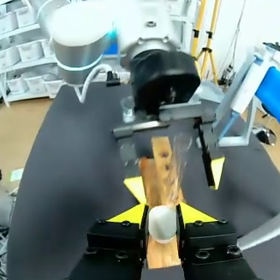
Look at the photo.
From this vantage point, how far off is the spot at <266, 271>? 0.7 ft
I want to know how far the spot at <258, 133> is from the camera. 5.5 ft
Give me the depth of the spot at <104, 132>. 1.7 ft
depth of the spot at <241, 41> 6.7 ft
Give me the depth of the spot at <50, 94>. 6.0 ft
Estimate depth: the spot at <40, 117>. 5.9 ft
